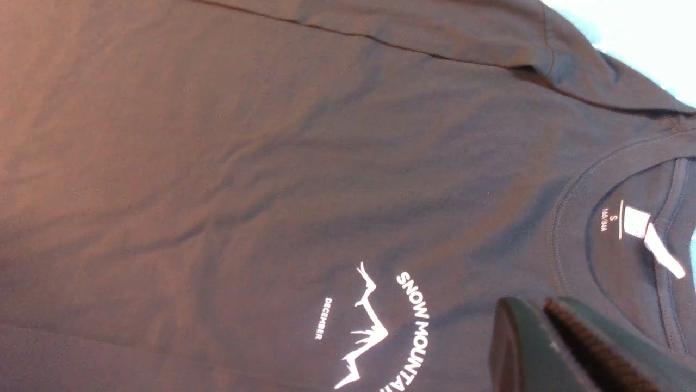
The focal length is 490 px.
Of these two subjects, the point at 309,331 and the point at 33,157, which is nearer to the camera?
the point at 309,331

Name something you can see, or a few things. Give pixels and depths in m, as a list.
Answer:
- collar (565,217): 0.366 m

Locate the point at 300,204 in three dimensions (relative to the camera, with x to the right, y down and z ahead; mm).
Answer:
(-44, -1, 374)

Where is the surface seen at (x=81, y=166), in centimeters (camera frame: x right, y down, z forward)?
(-21.6, -3.0, 38.7)

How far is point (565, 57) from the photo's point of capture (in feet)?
1.37

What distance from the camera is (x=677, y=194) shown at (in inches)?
14.56

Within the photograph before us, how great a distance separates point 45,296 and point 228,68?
0.733 ft

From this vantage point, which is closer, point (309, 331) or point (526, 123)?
point (309, 331)

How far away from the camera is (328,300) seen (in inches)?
13.67

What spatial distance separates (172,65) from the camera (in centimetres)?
42.3

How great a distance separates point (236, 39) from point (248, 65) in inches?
1.19

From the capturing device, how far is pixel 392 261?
357 mm

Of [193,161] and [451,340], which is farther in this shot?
[193,161]

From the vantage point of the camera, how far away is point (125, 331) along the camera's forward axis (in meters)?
0.34

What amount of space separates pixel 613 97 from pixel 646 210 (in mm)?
99

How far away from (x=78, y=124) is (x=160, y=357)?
20.3 cm

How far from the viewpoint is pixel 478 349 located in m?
0.33

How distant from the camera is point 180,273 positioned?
355mm
